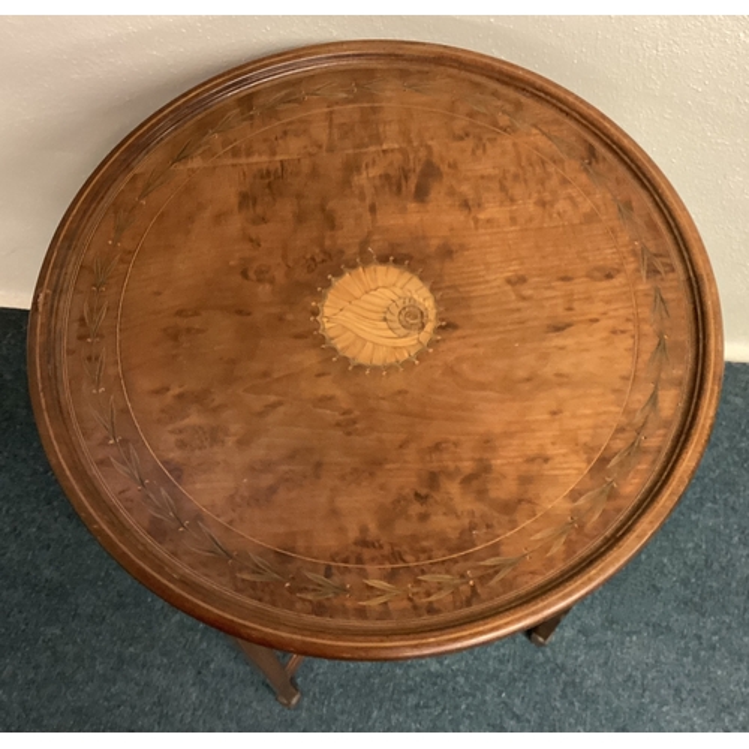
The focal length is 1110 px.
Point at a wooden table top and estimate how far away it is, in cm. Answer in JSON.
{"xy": [376, 348], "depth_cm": 95.9}
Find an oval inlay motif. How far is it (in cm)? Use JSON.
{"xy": [378, 315], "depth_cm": 96.6}
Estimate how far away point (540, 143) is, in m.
0.990
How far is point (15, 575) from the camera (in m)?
1.406
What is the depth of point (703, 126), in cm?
111.6
